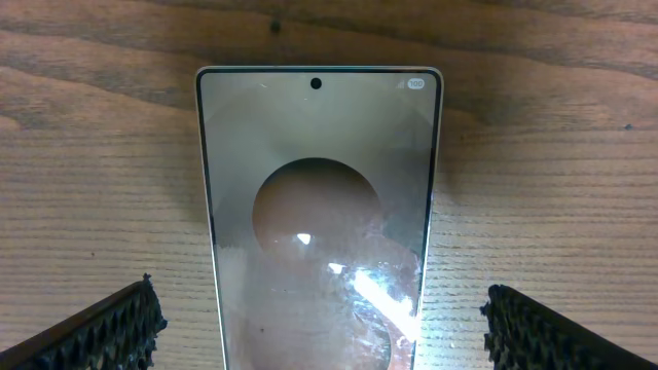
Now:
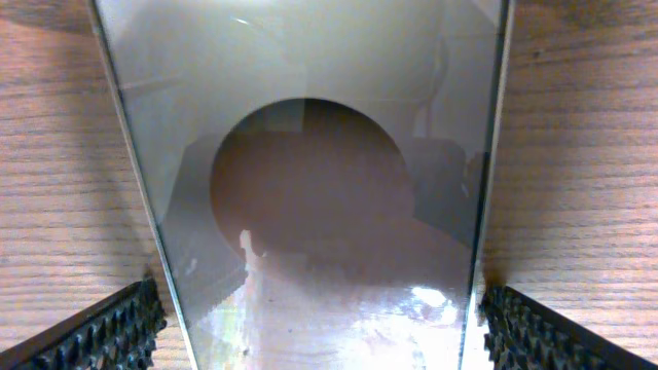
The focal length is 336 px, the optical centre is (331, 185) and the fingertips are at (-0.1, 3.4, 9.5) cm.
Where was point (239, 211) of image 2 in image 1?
[271, 226]
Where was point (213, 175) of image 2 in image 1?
[256, 200]
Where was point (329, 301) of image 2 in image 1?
[325, 292]
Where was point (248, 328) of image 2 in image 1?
[266, 311]
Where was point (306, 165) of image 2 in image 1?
[317, 198]
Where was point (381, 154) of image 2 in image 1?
[366, 194]
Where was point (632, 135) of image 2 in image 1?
[523, 189]
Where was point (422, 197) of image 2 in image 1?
[390, 223]
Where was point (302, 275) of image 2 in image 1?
[308, 273]
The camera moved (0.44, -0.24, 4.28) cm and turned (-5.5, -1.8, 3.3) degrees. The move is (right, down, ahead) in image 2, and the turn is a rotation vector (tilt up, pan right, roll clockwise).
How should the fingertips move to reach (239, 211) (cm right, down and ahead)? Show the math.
Match in image 1: (271, 226)
Lens distortion: small
With the camera's turn undone = (271, 226) rotated by (5.5, 1.8, -3.3) degrees = (284, 196)
Disparity in x = 284 - 239 = 45 px
Pixels from centre = 284 - 331 = -47 px
Depth = (focal length * move right - pixels from centre * move ahead) / disparity = (336 * 0.44 - (-47) * 4.28) / 45 = (147.84 - (-201.16)) / 45 = 349 / 45 = 7.8 cm
Right of the camera = (x - centre x) * depth / focal length = (239 - 331) * 7.8 / 336 = -2.1 cm
Down from the camera = (y - centre y) * depth / focal length = (211 - 185) * 7.8 / 336 = 0.6 cm
From the fingertips = (right, down, depth) - fingertips = (-2.1, 0.6, 7.8) - (-0.1, 3.4, 9.5) = (-2.0, -2.8, -1.7) cm
Is that point where the fingertips would close? no
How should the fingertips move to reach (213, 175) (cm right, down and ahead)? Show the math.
Match in image 1: (256, 200)
Lens distortion: small
With the camera's turn undone = (256, 200) rotated by (5.5, 1.8, -3.3) degrees = (267, 172)
Disparity in x = 267 - 213 = 54 px
Pixels from centre = 267 - 331 = -64 px
Depth = (focal length * move right - pixels from centre * move ahead) / disparity = (336 * 0.44 - (-64) * 4.28) / 54 = (147.84 - (-273.92)) / 54 = 421.76 / 54 = 7.8 cm
Right of the camera = (x - centre x) * depth / focal length = (213 - 331) * 7.8 / 336 = -2.7 cm
Down from the camera = (y - centre y) * depth / focal length = (175 - 185) * 7.8 / 336 = -0.2 cm
From the fingertips = (right, down, depth) - fingertips = (-2.7, -0.2, 7.8) - (-0.1, 3.4, 9.5) = (-2.6, -3.6, -1.7) cm
Is that point where the fingertips would close? no
